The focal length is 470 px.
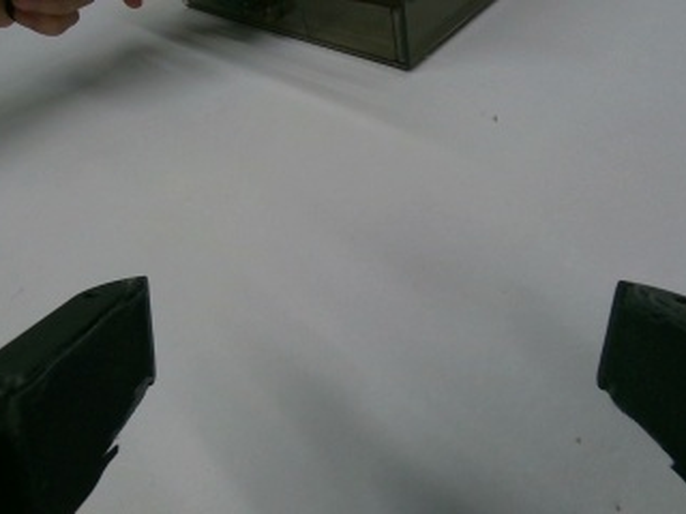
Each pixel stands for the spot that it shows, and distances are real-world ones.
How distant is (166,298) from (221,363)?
44 mm

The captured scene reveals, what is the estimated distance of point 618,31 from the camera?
0.231m

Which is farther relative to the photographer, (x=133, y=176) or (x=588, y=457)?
(x=133, y=176)

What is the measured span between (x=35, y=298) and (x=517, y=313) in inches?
8.15

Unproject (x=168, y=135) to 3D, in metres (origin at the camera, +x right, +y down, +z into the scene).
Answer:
(-0.101, -0.070, 0.266)

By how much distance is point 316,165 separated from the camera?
220mm

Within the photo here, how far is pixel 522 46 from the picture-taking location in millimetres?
241

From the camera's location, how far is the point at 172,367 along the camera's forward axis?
0.561 feet

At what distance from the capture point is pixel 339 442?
0.463ft

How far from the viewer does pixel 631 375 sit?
79 mm

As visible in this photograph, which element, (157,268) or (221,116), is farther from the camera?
(221,116)

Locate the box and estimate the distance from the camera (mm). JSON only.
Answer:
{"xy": [356, 24], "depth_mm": 252}

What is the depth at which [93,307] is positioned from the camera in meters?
0.074

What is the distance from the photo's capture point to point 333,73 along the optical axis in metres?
0.265

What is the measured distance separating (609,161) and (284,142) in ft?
0.478

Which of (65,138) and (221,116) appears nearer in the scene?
(221,116)

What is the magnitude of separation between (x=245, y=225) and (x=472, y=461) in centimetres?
13.1

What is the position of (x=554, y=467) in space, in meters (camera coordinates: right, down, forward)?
(0.056, 0.056, 0.124)
